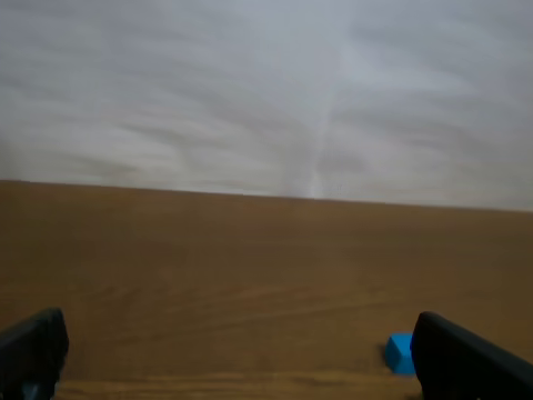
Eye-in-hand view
Tell me the up/down offset of the blue cube relative to the end effector's line of sight in the wrist image. Report lengths in centimetres. No need to be exact. Answer in JSON. Positive means up.
Answer: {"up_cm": -21}
how far away is the blue cube from the camera in this shot
Report lengths in centimetres. No need to be exact. Answer in JSON.
Answer: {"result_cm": 35}
Would you say the blue cube is left or right of the gripper? Answer in JSON.
Answer: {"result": "right"}
